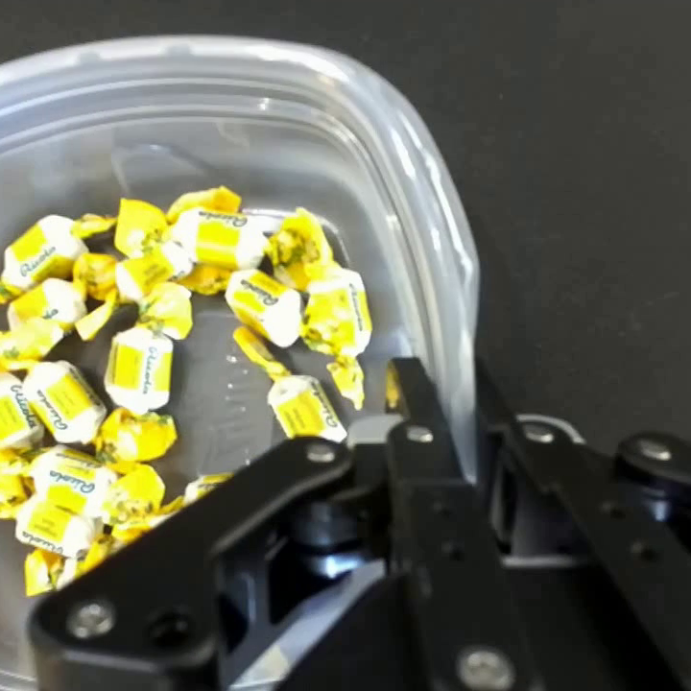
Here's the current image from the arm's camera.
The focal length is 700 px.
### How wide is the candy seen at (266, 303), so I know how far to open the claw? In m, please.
0.015 meters

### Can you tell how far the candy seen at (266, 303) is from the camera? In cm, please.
20.2 centimeters

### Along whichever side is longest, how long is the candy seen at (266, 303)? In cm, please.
2.4 centimeters

